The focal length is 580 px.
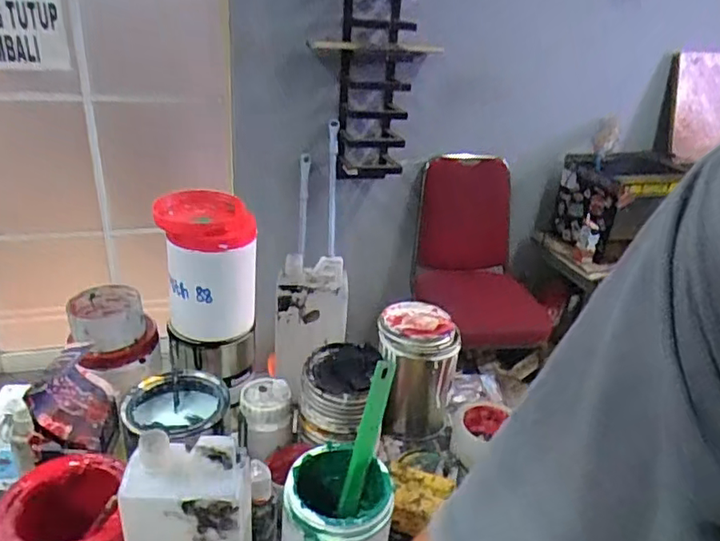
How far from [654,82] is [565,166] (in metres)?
0.504

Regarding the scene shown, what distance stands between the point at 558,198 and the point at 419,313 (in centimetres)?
155.6

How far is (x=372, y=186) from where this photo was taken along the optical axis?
2.046 metres

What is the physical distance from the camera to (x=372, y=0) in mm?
1813

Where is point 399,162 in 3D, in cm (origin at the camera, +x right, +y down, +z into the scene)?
(13.9, -38.0, 204.2)

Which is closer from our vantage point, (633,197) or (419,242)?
(633,197)

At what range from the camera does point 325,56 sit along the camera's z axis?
1.742 m

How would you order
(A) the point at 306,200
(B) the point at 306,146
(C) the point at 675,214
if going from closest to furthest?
(C) the point at 675,214 < (B) the point at 306,146 < (A) the point at 306,200

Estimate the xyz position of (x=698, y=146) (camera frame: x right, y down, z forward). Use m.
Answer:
(1.369, -0.500, 2.357)

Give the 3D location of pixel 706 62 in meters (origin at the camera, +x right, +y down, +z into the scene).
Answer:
(1.367, -0.823, 2.300)

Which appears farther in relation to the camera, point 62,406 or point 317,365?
point 317,365

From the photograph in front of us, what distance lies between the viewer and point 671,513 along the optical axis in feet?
0.812

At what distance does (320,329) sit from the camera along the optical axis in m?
0.804

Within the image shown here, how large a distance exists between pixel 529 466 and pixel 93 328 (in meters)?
0.537

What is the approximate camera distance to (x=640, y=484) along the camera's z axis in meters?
0.253

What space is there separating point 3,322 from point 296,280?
5.804 feet

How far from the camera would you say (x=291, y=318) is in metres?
0.777

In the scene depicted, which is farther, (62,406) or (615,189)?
(615,189)

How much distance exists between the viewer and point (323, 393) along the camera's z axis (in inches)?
26.04

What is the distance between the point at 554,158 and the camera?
7.196 feet

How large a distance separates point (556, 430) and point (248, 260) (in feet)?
1.512

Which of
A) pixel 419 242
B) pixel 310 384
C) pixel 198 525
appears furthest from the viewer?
pixel 419 242

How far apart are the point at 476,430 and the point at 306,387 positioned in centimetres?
30.3
